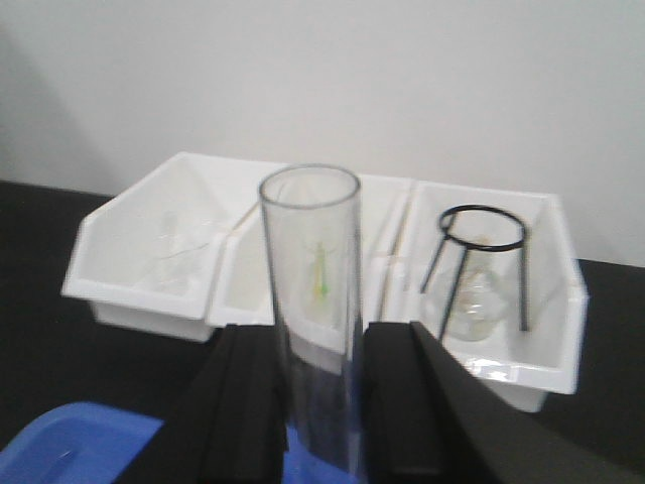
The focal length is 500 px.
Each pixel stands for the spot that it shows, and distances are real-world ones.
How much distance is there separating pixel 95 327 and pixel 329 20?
1.439ft

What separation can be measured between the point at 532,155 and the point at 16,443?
0.586m

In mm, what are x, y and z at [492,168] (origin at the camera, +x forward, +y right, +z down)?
(625, 209, -71)

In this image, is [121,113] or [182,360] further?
[121,113]

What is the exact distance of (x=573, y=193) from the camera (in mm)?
612

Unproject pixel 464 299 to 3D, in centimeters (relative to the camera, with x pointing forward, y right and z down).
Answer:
(46.6, 13.0, 6.9)

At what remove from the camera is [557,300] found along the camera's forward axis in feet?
1.489

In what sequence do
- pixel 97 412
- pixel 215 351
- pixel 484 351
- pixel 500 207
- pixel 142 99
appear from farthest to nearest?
pixel 142 99 > pixel 500 207 > pixel 484 351 > pixel 97 412 > pixel 215 351

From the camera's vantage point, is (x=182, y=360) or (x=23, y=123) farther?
(x=23, y=123)

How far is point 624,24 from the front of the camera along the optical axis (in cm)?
51.7

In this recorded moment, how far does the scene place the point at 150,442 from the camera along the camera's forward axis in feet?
0.249

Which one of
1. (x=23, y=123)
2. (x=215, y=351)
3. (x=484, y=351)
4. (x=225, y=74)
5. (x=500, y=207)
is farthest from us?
(x=23, y=123)

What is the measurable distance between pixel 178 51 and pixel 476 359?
533mm

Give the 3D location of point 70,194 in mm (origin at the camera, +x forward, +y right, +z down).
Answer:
(824, -415, -53)

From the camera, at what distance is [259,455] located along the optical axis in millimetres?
72

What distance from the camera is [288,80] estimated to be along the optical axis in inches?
25.41

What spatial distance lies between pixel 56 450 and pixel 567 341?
41.2 cm

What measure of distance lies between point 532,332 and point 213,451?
0.493 meters

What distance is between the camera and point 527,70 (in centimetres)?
56.2

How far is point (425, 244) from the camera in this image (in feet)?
1.737

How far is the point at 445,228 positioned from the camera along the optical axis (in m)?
0.473

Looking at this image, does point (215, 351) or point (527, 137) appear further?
point (527, 137)

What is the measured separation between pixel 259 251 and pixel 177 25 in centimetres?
34.2
